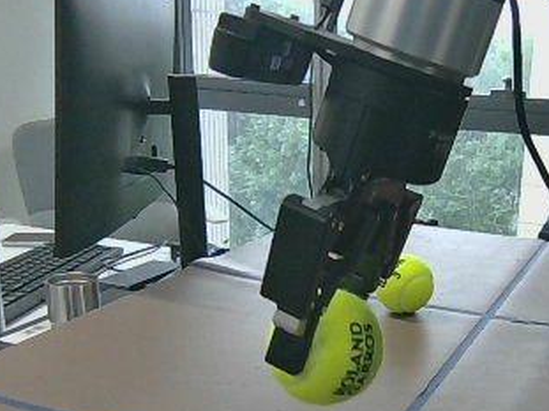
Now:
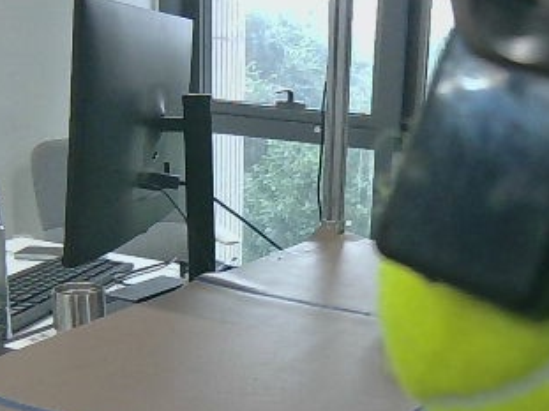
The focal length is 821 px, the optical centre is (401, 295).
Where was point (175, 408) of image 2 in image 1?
[177, 400]
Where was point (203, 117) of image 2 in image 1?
[191, 99]
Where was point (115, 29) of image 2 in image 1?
[98, 12]
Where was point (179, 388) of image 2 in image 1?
[180, 380]
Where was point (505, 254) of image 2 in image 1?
moved
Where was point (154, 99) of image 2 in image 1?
[139, 82]
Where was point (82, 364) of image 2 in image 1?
[80, 357]
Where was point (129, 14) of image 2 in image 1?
out of view
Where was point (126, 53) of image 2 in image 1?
[109, 36]
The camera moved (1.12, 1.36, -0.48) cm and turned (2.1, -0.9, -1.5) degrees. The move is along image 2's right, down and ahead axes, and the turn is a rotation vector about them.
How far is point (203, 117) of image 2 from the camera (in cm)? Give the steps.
Same point in image 1: (191, 99)
Lens distortion: small
Without the rotation = (191, 99) rotated by (-2.1, 0.9, 1.5) degrees = (211, 126)
Parallax in y = 126 - 117 = 9 px, too small to triangulate
Estimated depth ~ 120.4 cm
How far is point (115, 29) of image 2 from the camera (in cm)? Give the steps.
Same point in image 1: (98, 12)
Lens distortion: small
Without the rotation = (98, 12) rotated by (-2.1, 0.9, 1.5) degrees = (123, 39)
Parallax in y = 39 - 29 = 10 px
Pixels from centre = 39 - 295 = -256 px
Depth = (focal length * move down - pixels from centre * move ahead) / parallax = (821 * 1.36 - (-256) * (-0.48)) / 10 = (1116.56 - 122.88) / 10 = 993.68 / 10 = 99.4 cm
